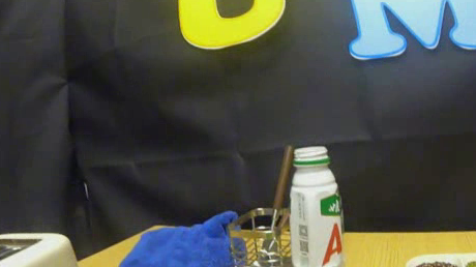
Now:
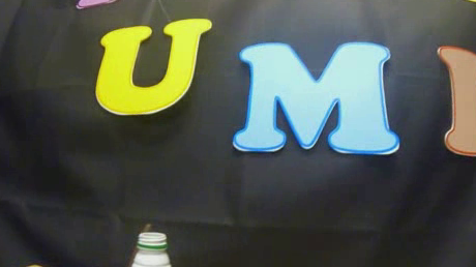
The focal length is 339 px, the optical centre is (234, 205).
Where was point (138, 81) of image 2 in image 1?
[225, 13]
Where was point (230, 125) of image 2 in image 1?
[340, 38]
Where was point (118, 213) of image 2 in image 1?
[239, 151]
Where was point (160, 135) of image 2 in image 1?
[266, 61]
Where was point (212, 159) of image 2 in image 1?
[330, 76]
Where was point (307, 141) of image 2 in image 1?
[430, 41]
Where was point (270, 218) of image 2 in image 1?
[413, 131]
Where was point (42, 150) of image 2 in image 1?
[141, 106]
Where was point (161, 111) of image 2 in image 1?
[263, 35]
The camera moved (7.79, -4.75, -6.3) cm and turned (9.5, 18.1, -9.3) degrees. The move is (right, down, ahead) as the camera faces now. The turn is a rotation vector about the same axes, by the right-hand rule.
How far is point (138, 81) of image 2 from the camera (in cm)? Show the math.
Same point in image 1: (225, 13)
Lens distortion: too large to triangulate
Depth ≈ 77.9 cm
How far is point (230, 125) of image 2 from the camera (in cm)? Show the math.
Same point in image 1: (340, 38)
Lens distortion: too large to triangulate
Depth ≈ 72.6 cm
